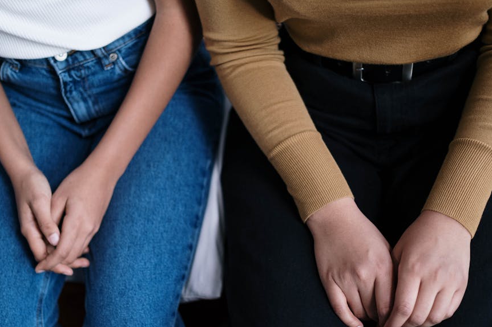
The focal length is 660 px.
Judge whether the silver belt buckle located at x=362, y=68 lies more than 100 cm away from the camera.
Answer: no
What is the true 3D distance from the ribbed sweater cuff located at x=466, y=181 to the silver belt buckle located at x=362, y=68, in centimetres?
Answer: roughly 17.1 cm
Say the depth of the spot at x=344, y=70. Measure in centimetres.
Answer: I'd say 74.4 cm.
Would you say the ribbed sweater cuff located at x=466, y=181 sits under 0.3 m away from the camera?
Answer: no
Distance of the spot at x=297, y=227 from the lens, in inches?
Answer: The spot at x=297, y=227 sits about 28.0 in away.
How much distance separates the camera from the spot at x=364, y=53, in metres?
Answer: The depth is 0.713 m.
